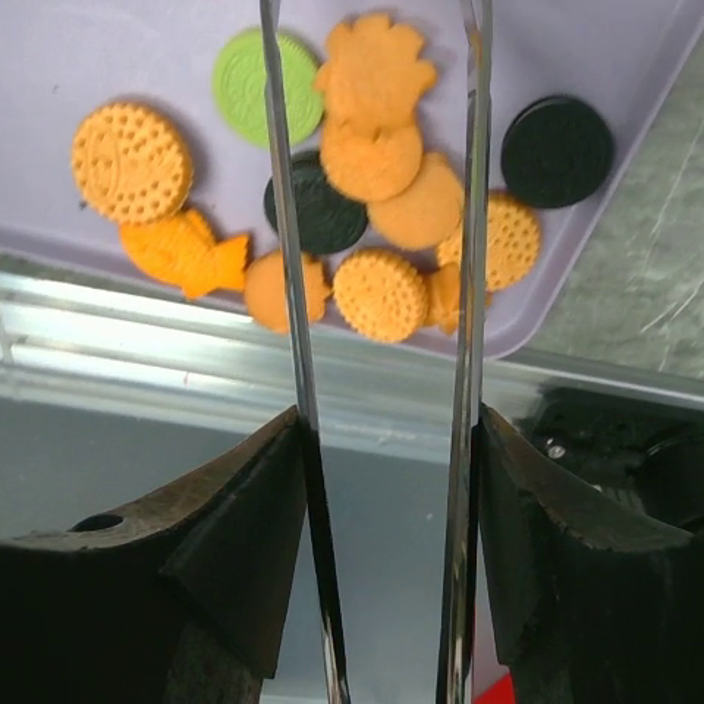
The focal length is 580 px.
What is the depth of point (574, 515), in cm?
7.9
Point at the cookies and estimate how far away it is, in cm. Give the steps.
Position in the image: (373, 163)
Edges: (321, 154), (421, 165)
Size in the image = √((421 - 321)² + (165 - 154)²) = 101 px
Real size ≈ 4.1 cm
Depth = focal length × real size / size in the image = 580 × 4.1 / 101 = 23.5 cm
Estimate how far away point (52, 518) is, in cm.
40.8
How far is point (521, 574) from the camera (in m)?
0.084
